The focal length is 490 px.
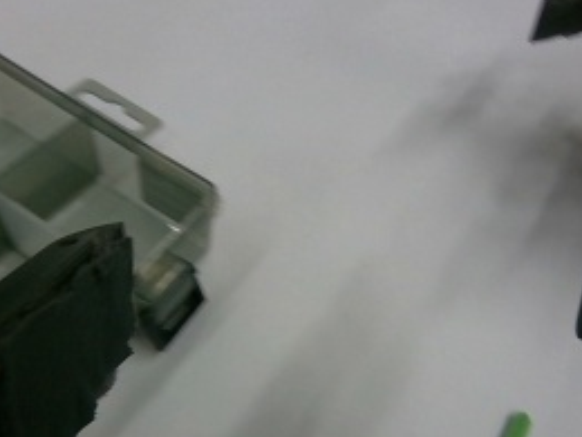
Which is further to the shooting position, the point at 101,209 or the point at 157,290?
the point at 101,209

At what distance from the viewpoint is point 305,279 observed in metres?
0.216

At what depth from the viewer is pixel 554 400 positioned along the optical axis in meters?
0.203

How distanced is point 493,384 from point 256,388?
10.1 centimetres

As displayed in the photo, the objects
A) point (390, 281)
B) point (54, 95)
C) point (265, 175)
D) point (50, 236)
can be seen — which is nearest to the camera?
point (50, 236)

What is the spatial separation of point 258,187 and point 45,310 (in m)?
0.178

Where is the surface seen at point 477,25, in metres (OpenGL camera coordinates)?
(0.141, 0.145, -0.363)

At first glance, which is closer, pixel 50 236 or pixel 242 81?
pixel 50 236

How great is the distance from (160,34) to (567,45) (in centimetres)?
30.4

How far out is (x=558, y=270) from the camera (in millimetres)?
243

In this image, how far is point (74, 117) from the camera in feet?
0.664

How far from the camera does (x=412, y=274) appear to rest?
0.744ft

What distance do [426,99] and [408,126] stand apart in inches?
1.21

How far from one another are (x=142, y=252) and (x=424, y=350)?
0.421 feet

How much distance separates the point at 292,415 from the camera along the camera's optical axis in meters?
0.181

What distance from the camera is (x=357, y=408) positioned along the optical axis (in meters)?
0.186

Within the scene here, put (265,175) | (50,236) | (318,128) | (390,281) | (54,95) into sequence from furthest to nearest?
(318,128) → (265,175) → (390,281) → (54,95) → (50,236)

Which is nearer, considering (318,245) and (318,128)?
(318,245)

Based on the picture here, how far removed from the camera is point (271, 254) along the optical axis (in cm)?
22.0

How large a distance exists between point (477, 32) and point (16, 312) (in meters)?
0.374

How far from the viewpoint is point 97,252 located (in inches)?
3.24

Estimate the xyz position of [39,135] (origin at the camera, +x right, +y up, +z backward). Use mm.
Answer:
(-116, 38, -230)

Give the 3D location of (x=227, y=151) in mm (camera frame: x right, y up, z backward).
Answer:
(-32, 34, -251)
